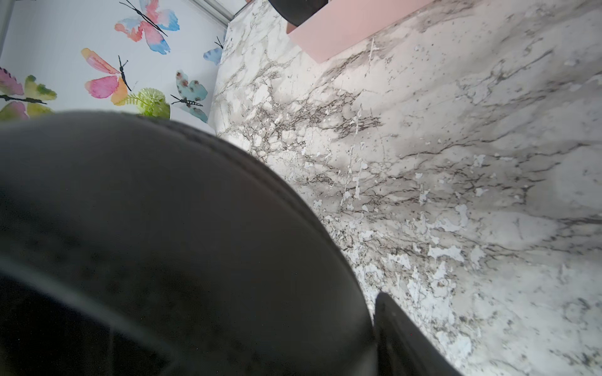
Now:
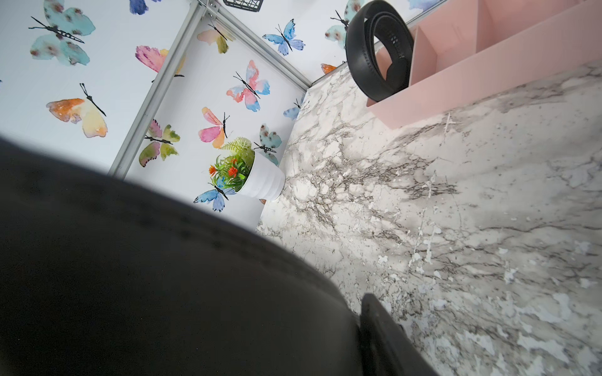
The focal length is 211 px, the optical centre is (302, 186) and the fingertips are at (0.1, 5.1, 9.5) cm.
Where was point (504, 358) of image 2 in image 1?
[417, 269]
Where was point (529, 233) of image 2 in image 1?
[440, 155]
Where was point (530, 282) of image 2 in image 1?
[439, 199]
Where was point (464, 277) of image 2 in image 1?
[387, 206]
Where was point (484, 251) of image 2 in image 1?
[403, 179]
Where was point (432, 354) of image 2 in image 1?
[362, 280]
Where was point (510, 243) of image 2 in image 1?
[424, 167]
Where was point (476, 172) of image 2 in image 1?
[397, 100]
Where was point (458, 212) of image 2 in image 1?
[382, 144]
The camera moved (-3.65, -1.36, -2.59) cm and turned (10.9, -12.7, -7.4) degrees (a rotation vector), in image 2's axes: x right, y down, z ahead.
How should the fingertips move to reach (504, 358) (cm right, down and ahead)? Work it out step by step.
Match in image 1: (417, 269)
Lens distortion: small, but non-square pixels can throw off triangulation
Estimated depth: about 18.1 cm
Right of the camera: about 17.4 cm
Down from the camera: about 13.9 cm
From the fingertips = (right, down, depth) - fingertips = (17.4, 13.9, 18.1) - (0.1, 5.1, 9.5) = (17.3, 8.8, 8.6) cm
Between the fingers? no
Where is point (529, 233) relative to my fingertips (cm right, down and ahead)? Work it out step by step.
Match in image 1: (440, 155)
Lens distortion: small, but non-square pixels can throw off triangulation
Estimated depth: about 19.5 cm
Right of the camera: about 21.1 cm
Down from the camera: about 4.1 cm
From the fingertips = (right, down, depth) - fingertips = (21.1, 4.1, 19.5) - (0.1, 5.1, 9.5) = (21.0, -1.0, 10.0) cm
Between the fingers? no
